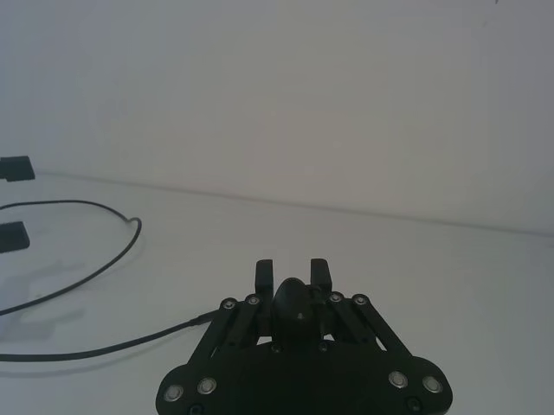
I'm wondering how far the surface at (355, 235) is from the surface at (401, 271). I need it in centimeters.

8.8

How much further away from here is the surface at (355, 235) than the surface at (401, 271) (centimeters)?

7.0

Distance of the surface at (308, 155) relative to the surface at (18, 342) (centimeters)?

42.7

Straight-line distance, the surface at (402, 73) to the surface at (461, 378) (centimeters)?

37.8

